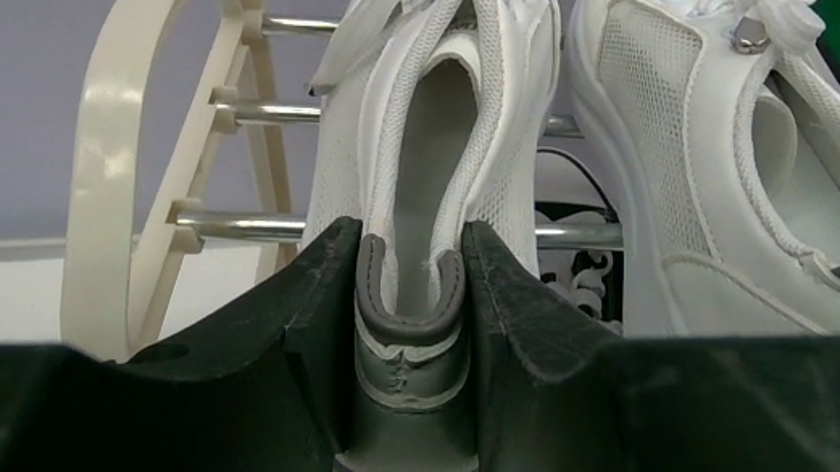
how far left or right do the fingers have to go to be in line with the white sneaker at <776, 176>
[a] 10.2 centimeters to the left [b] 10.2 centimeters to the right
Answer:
b
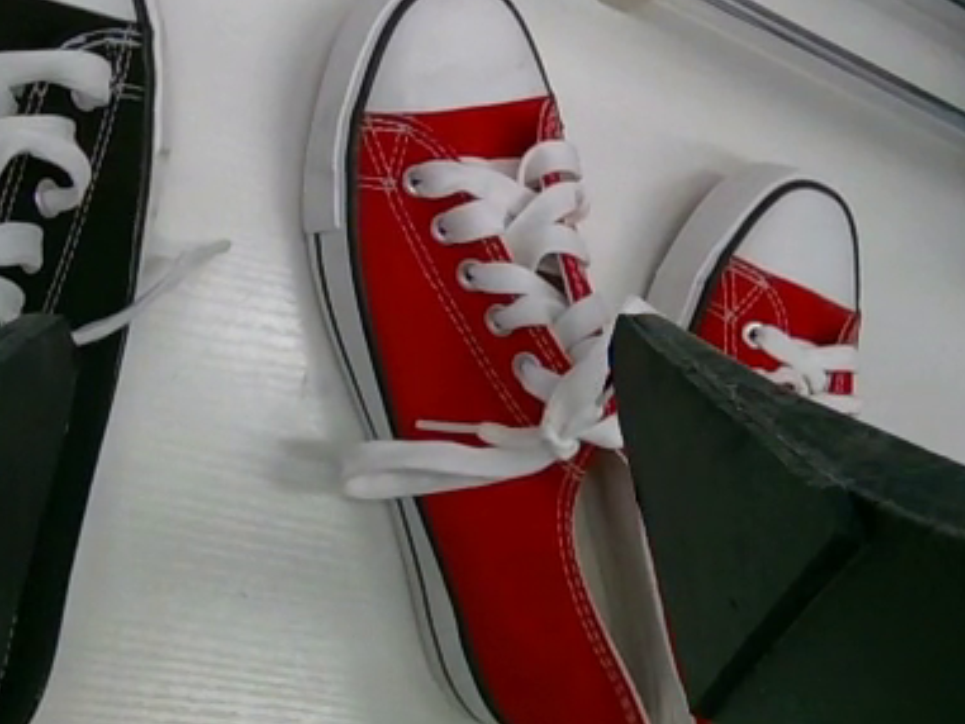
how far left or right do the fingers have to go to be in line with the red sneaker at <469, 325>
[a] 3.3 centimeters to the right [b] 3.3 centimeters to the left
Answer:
a
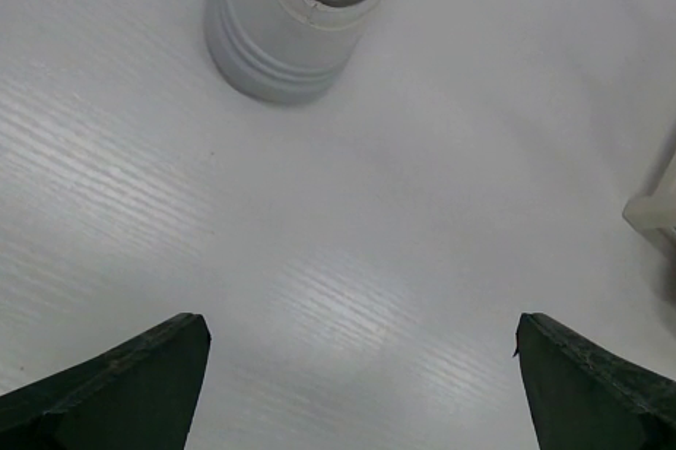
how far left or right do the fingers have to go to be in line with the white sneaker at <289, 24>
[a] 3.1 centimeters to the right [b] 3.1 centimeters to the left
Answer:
b
